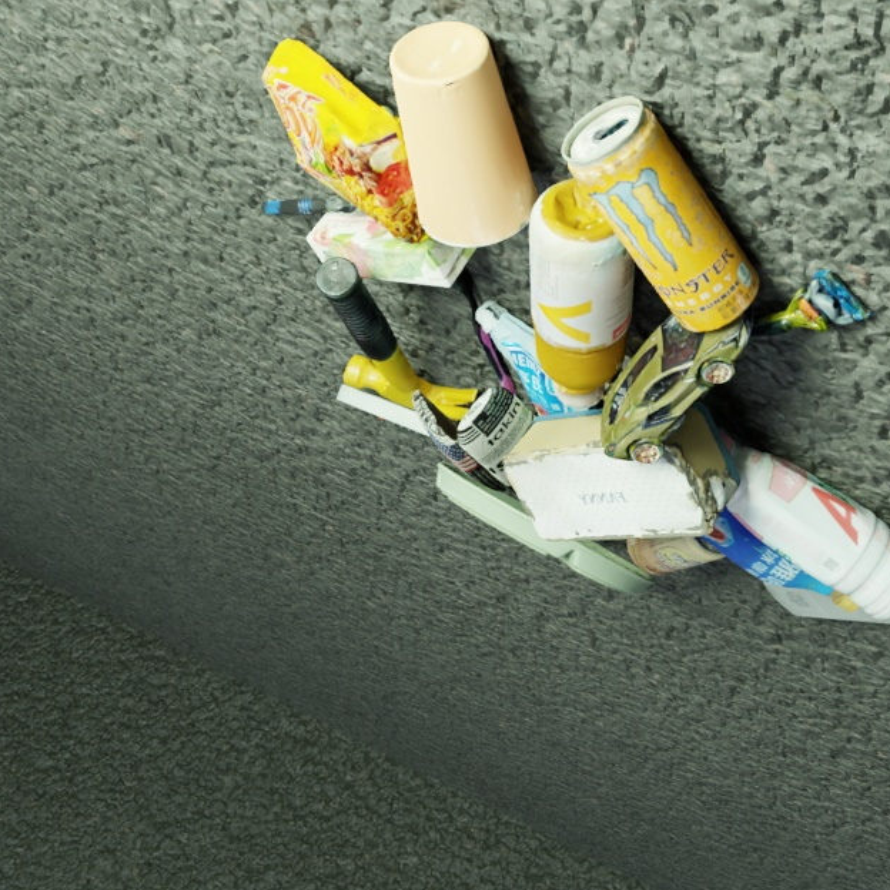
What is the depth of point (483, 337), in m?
1.060
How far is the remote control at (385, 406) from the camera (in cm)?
123.6
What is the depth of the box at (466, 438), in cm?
112.4
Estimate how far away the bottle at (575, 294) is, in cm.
88.0
